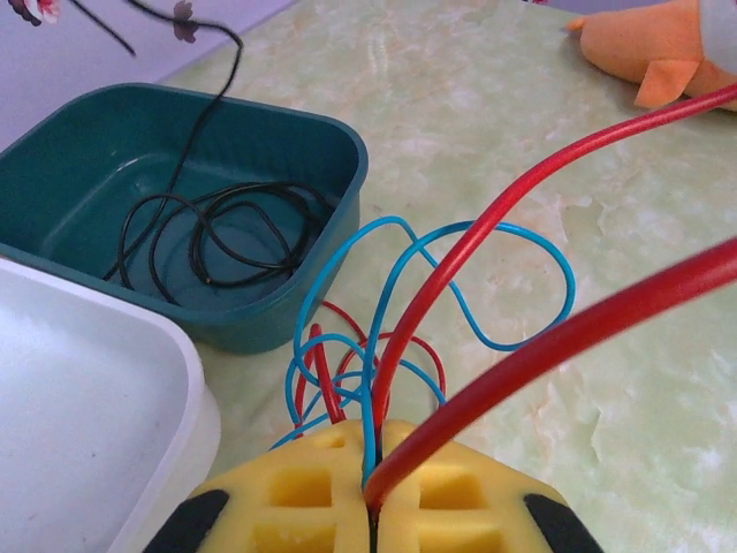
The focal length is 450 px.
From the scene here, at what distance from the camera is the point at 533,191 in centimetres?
33.8

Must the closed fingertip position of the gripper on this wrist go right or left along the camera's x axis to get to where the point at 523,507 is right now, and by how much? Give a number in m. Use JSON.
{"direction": "right", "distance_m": 0.020}

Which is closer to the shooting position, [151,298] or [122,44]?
[151,298]

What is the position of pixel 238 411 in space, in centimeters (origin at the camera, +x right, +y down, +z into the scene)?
(-7.3, 7.7, 25.5)

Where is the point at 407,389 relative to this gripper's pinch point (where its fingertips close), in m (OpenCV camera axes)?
(0.021, 0.035, 0.161)

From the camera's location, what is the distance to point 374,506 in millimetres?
63

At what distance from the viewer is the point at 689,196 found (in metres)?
0.32

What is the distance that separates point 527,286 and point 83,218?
332 mm

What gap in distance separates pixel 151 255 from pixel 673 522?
33.5 centimetres

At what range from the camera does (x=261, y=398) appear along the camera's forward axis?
0.26 m

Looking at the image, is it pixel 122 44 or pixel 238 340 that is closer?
pixel 238 340

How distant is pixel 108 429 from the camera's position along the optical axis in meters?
0.25

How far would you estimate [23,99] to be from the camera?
41.0cm

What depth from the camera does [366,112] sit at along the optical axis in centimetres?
41.0

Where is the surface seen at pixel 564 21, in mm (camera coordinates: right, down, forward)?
(210, -273, 480)

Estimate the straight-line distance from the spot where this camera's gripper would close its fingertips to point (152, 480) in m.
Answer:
0.13

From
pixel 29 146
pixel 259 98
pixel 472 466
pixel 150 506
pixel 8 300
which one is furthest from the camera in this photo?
pixel 259 98

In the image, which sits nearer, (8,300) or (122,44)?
(8,300)

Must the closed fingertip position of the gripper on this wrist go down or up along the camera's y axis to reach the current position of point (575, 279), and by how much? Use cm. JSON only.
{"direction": "up", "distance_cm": 2.8}

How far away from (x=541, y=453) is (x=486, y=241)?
0.14 metres

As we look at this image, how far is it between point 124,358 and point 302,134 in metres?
0.18

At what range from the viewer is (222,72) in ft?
1.54

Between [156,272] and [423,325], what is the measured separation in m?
0.18

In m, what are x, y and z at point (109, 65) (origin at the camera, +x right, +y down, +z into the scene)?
(-0.263, -0.214, 0.455)

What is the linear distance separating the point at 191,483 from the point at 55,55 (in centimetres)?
42.0

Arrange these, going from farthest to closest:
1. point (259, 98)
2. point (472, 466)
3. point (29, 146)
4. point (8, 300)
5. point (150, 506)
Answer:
point (259, 98)
point (29, 146)
point (8, 300)
point (150, 506)
point (472, 466)

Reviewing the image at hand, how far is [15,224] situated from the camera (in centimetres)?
30.8
